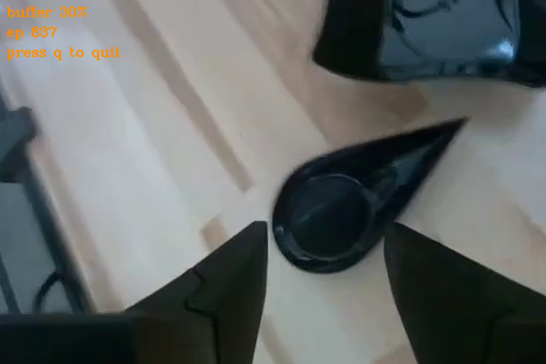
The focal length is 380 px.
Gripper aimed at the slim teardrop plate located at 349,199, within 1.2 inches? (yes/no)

yes

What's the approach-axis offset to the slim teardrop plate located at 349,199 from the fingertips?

approximately 1.9 inches

